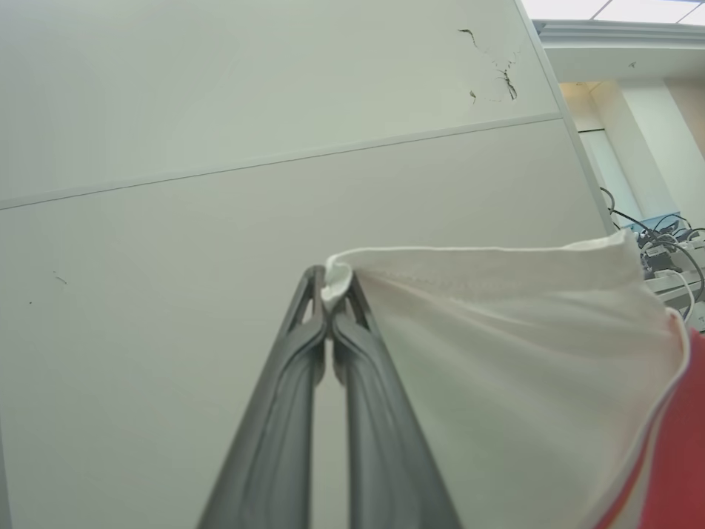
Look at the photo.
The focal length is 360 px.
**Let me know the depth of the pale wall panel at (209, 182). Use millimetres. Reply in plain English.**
The pale wall panel at (209, 182) has a depth from the camera of 672 millimetres.

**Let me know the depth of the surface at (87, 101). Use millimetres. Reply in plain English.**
The surface at (87, 101) has a depth from the camera of 653 millimetres.

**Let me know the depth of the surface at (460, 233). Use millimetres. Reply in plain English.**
The surface at (460, 233) has a depth from the camera of 765 millimetres.

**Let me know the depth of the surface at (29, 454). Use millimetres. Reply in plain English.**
The surface at (29, 454) has a depth from the camera of 505 millimetres.

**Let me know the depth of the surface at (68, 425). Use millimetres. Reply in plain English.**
The surface at (68, 425) has a depth from the camera of 527 millimetres.

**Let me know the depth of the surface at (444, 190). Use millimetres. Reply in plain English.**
The surface at (444, 190) has a depth from the camera of 780 millimetres.

